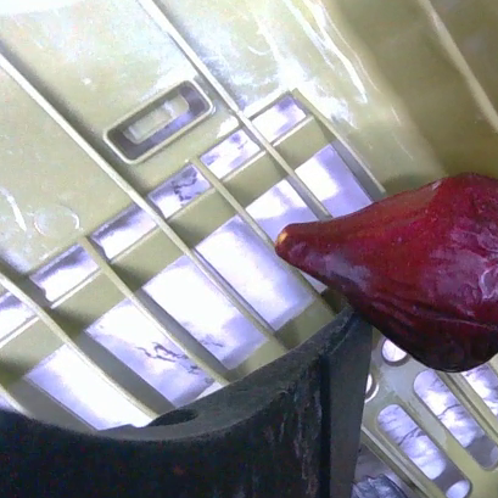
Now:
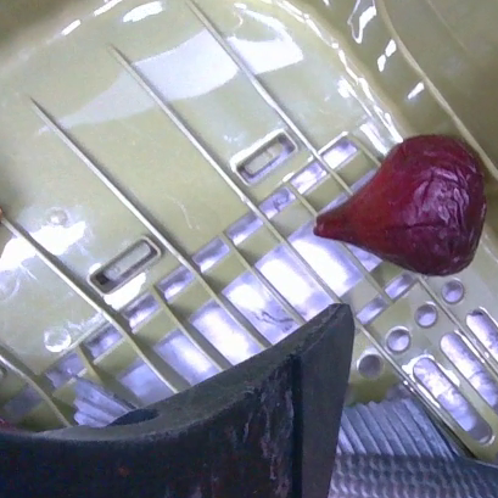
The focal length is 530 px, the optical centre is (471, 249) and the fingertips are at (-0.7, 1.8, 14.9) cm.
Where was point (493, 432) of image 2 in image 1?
[472, 486]
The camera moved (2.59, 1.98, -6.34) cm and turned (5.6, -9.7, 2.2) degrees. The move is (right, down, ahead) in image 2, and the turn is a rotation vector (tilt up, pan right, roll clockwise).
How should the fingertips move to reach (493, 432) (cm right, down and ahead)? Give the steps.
Match in image 1: (472, 486)
Lens distortion: small
With the camera's turn undone = (472, 486) rotated by (-5.6, 9.7, -2.2) degrees = (576, 554)
Shift in y = 554 - 432 = 122 px
Pixels from centre = 554 - 249 = 305 px
Depth = (focal length · move down - pixels from centre · move ahead) / shift = (530 · 1.98 - 305 · (-6.34)) / 122 = (1049.4 - (-1933.7)) / 122 = 2983.1 / 122 = 24.5 cm
Right of the camera = (x - centre x) · depth / focal length = (493 - 471) · 24.5 / 530 = 1.0 cm
Down from the camera = (y - centre y) · depth / focal length = (432 - 249) · 24.5 / 530 = 8.5 cm
Offset = (right, down, depth) - fingertips = (1.0, 8.5, 24.5) - (-0.7, 1.8, 14.9) = (1.7, 6.7, 9.6) cm
Between the fingers? no
